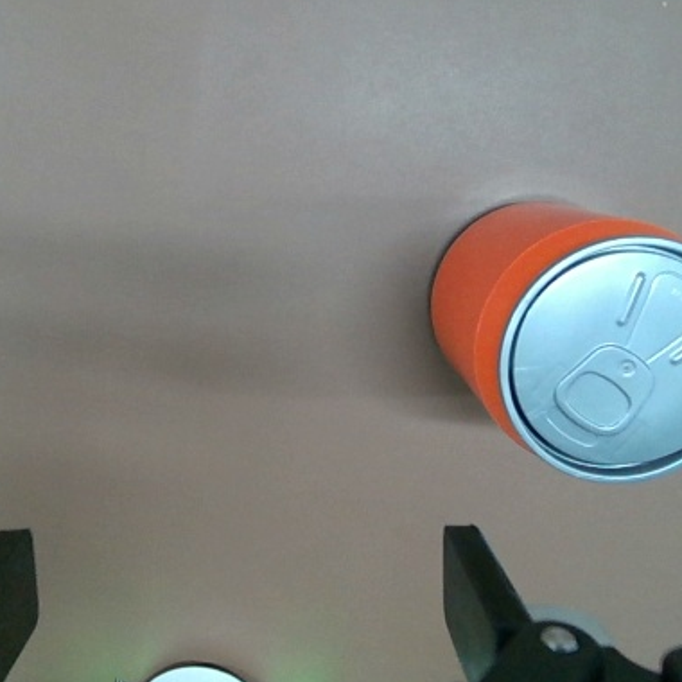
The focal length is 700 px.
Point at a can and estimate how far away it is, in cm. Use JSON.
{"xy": [602, 340], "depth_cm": 44.8}
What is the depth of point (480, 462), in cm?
68.6
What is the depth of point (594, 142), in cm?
62.4
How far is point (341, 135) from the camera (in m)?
0.631
